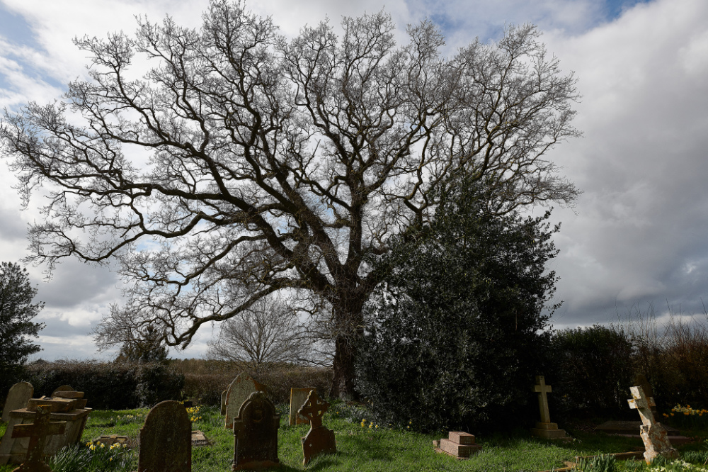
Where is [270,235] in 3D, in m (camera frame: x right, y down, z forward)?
(-2.89, -0.01, 13.92)

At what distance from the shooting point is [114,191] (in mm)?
13258

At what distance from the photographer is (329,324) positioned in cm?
1183

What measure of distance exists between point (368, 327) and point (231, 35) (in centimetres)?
986

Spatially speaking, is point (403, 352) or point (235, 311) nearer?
point (403, 352)

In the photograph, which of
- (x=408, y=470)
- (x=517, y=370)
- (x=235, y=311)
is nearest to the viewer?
(x=408, y=470)

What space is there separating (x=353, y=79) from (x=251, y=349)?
33.1 ft

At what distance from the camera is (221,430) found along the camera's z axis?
9242mm

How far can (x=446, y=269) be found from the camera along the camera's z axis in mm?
8977

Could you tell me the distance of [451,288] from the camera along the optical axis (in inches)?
350

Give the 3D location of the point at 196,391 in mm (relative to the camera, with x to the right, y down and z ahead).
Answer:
(-5703, 5626, 14508)

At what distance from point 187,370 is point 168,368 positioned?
11.3ft

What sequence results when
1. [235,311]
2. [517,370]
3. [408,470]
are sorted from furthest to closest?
[235,311] → [517,370] → [408,470]

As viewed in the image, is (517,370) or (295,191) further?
(295,191)

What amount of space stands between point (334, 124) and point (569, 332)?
1049 centimetres

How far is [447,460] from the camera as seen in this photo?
6.57 metres

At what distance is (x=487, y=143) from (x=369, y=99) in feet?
14.5

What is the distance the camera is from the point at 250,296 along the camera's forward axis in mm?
12914

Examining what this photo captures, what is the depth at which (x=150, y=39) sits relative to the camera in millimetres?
12461

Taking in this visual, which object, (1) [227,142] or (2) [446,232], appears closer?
(2) [446,232]

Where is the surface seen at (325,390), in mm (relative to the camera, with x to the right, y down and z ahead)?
(-1062, 5704, 14844)

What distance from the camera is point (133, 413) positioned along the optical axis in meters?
11.5

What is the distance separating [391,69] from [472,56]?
2.80 metres
